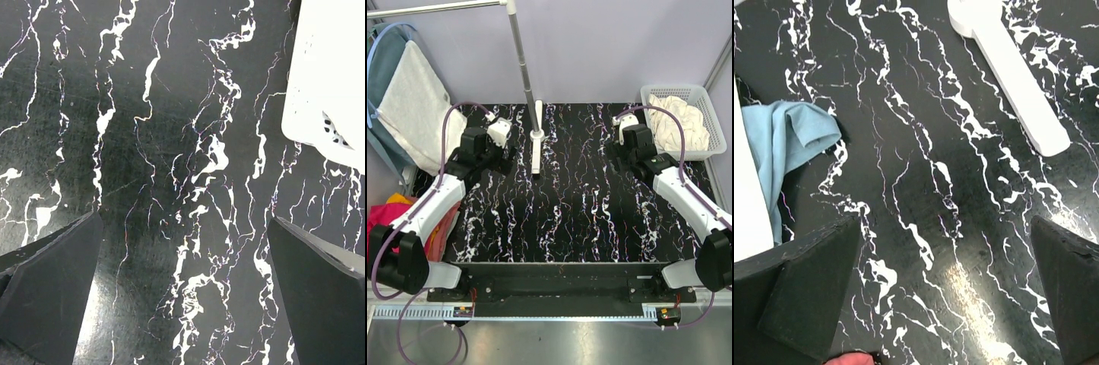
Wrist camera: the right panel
In this wrist-cam shot, is the blue hem at pixel 785,144 on the left or the right side of the fingers?
[1] left [2] right
[1] left
What's the distance from my viewpoint to the blue hem at pixel 785,144?
[1] 33 cm [2] 71 cm
[1] 33 cm
